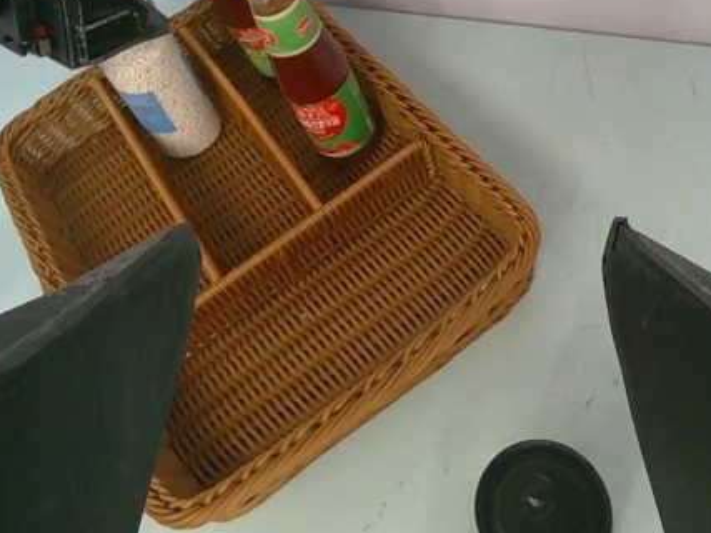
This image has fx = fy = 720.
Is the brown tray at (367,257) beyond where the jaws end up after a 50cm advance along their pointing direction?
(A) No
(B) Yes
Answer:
(A)
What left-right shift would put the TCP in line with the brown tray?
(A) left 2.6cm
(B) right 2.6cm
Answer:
(A)
